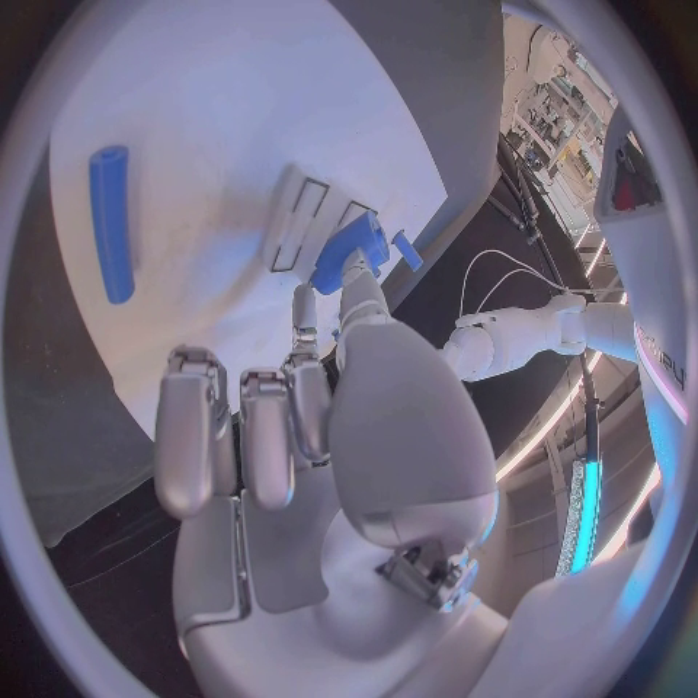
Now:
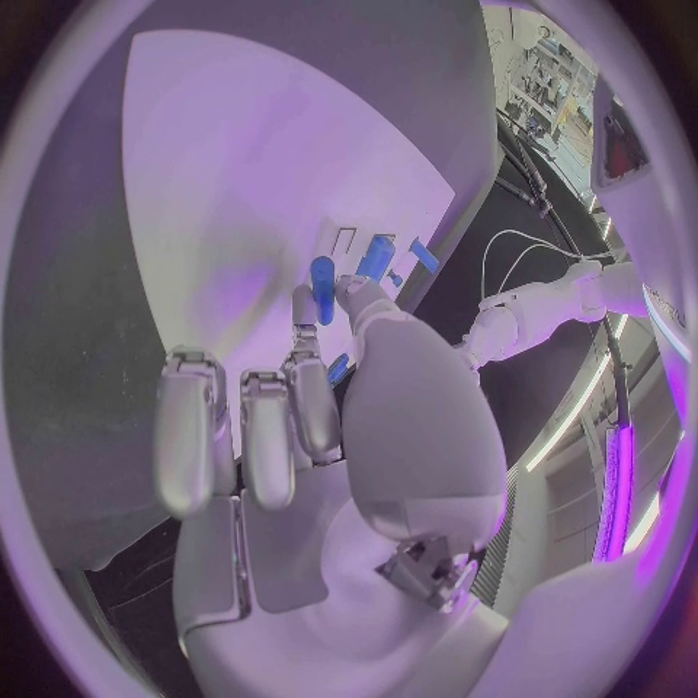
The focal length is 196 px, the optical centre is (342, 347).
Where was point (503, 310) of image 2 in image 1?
[480, 331]
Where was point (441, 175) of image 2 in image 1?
[436, 167]
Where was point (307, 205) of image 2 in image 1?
[269, 142]
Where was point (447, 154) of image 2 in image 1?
[446, 146]
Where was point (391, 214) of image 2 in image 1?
[376, 190]
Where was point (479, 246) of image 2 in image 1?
[463, 260]
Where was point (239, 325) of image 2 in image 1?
[173, 283]
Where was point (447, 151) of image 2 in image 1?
[446, 143]
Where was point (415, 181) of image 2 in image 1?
[407, 160]
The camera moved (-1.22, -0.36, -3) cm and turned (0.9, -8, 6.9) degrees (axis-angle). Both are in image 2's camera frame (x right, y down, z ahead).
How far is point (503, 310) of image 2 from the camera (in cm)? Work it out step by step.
Same point in image 1: (480, 331)
Lens distortion: too large to triangulate
Depth by eye ≈ 33.2 cm
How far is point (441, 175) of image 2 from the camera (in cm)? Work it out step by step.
Same point in image 1: (436, 167)
Lens distortion: too large to triangulate
Depth by eye ≈ 19.0 cm
